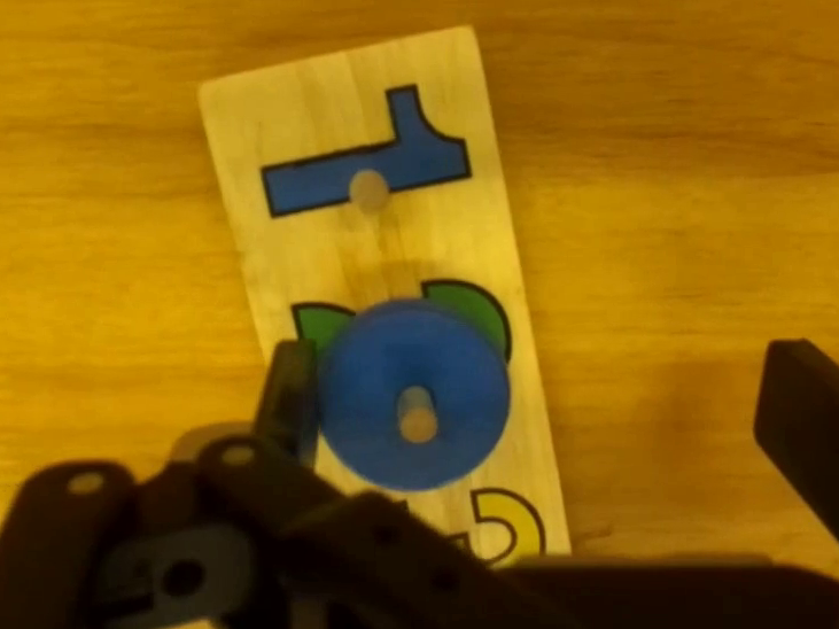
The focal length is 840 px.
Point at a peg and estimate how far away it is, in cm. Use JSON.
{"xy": [417, 420], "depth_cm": 15.1}
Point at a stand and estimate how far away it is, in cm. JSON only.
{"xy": [311, 258], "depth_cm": 17.4}
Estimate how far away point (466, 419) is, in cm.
15.7
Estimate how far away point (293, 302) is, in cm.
17.6
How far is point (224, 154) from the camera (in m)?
0.170
